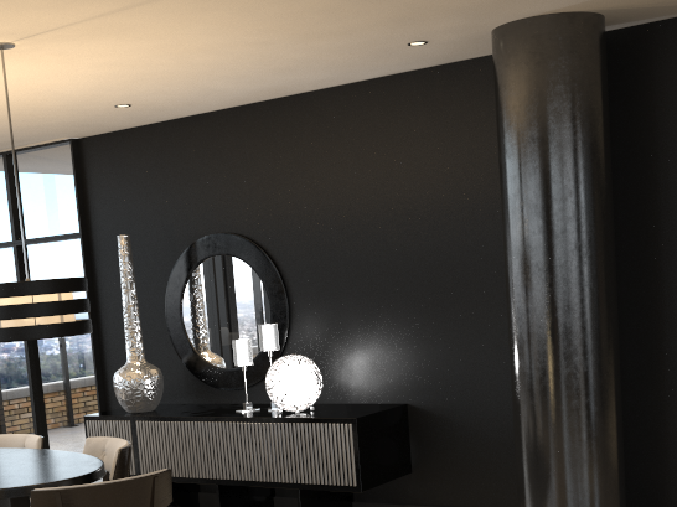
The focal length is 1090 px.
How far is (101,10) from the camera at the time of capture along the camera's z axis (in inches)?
182

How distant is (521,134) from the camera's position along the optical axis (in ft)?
18.3

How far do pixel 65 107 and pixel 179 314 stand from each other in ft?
5.44

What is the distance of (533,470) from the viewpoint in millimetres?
5565

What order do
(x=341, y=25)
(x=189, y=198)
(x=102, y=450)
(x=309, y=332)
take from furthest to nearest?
(x=189, y=198) > (x=309, y=332) > (x=102, y=450) > (x=341, y=25)

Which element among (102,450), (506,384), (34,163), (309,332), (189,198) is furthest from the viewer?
(34,163)

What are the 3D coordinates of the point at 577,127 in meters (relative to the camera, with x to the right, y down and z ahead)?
(1.15, -0.60, 5.50)

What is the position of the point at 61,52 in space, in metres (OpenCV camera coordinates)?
(-1.31, -0.94, 5.32)

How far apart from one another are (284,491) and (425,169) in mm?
2347

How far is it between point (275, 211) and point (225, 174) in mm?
485

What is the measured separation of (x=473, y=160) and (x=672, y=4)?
1.39 meters

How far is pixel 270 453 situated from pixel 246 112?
2261 millimetres

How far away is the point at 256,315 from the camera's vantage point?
732 centimetres

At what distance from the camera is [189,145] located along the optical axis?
761cm

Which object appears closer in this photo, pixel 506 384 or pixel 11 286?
pixel 11 286

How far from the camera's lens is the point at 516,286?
563 centimetres

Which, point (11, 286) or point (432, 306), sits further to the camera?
point (432, 306)

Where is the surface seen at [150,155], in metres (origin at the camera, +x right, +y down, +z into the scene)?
(-1.32, -0.68, 7.80)

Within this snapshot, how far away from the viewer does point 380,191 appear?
681 centimetres

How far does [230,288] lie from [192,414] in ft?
3.06

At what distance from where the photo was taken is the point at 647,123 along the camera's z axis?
593 centimetres

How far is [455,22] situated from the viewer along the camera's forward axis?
5.51 m

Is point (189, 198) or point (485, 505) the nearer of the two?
point (485, 505)
